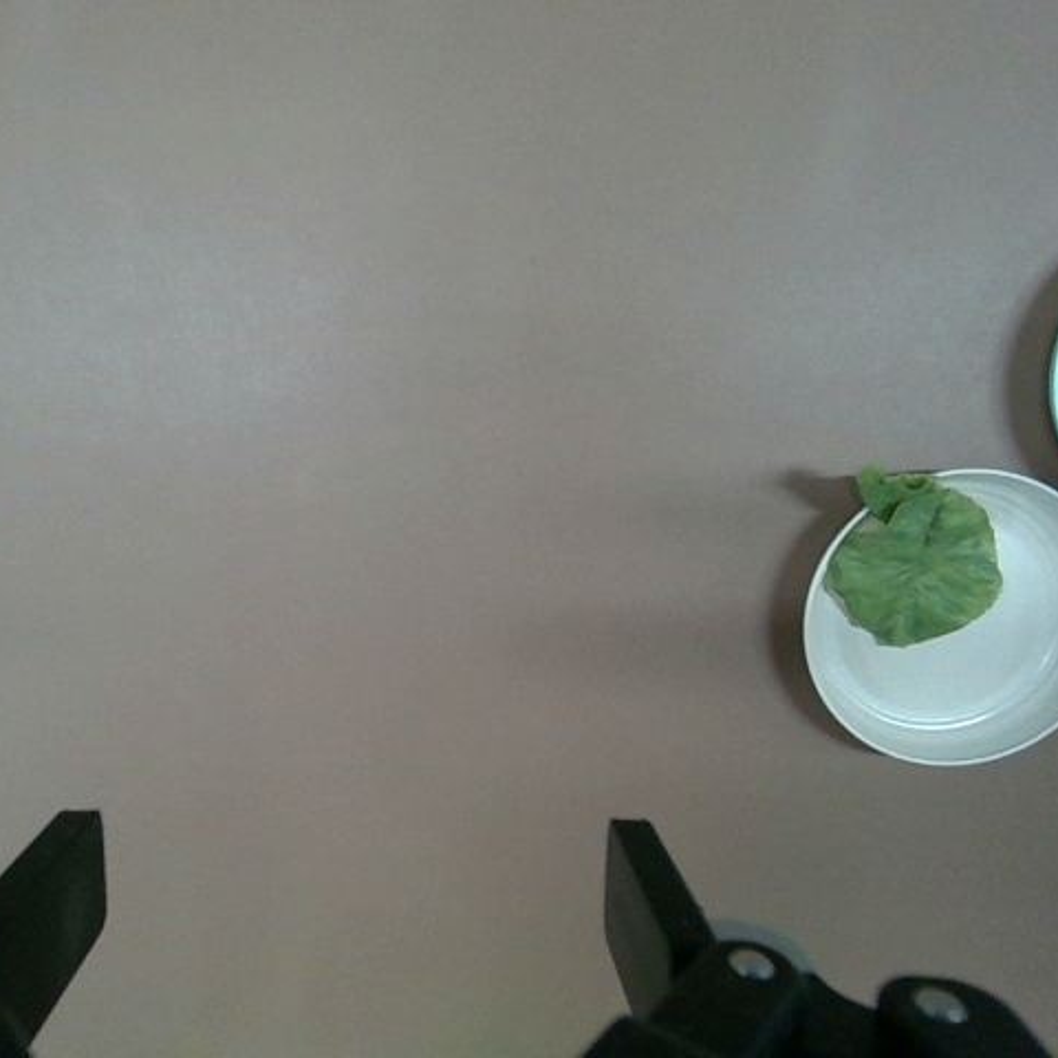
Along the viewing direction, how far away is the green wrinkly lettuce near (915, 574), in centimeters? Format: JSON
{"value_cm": 55}

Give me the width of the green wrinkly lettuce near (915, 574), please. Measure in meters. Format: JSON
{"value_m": 0.11}

